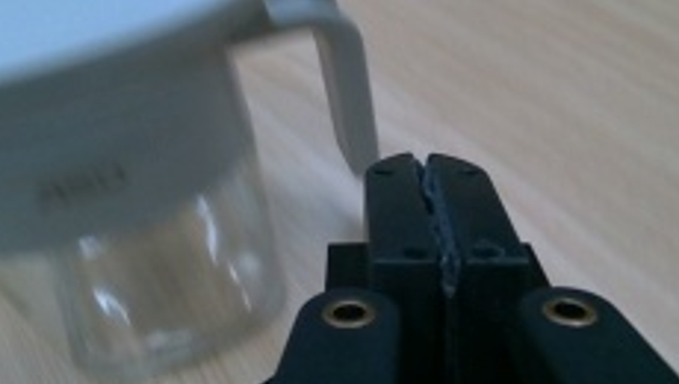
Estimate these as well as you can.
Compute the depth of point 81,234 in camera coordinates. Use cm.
13.7 cm
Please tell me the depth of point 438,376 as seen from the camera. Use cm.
8.4 cm
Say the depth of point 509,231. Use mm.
87 mm
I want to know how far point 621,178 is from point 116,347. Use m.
0.178 m
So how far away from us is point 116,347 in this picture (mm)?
195 mm
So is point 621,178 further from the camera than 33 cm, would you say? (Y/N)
N
